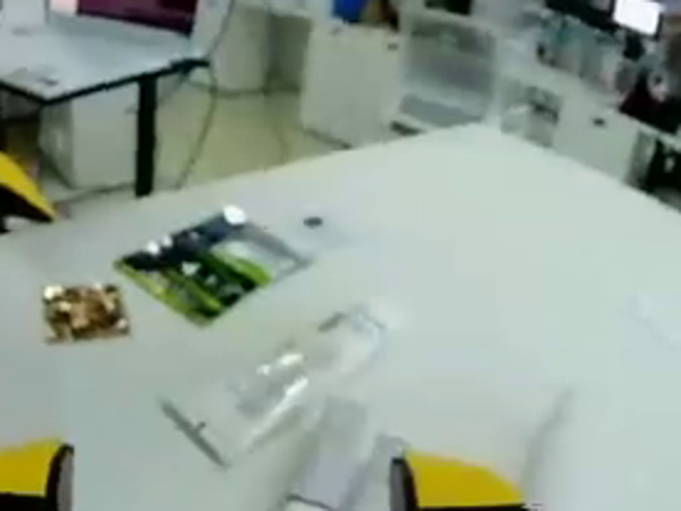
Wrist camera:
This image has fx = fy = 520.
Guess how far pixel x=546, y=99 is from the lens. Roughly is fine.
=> 2.3 m
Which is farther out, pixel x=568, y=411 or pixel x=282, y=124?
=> Pixel x=282, y=124
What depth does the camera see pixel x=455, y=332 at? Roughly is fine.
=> 0.5 m
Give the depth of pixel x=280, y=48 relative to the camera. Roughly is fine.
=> 3.6 m
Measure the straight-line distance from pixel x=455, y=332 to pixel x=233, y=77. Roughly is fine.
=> 3.5 m
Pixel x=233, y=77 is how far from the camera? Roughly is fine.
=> 3.5 m
